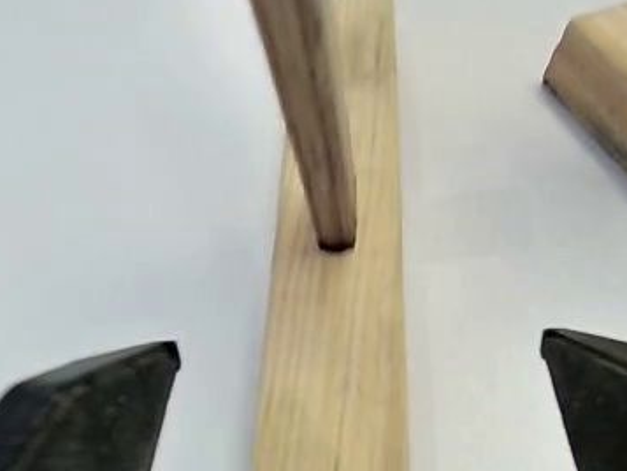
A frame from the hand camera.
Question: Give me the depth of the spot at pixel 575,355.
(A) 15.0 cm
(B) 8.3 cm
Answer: (B) 8.3 cm

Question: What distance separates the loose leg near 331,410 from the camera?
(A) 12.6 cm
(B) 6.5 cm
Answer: (A) 12.6 cm

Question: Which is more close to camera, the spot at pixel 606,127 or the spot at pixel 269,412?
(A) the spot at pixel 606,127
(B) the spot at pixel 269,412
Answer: (B) the spot at pixel 269,412

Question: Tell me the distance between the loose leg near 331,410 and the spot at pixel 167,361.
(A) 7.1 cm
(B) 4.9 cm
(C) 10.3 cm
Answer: (B) 4.9 cm

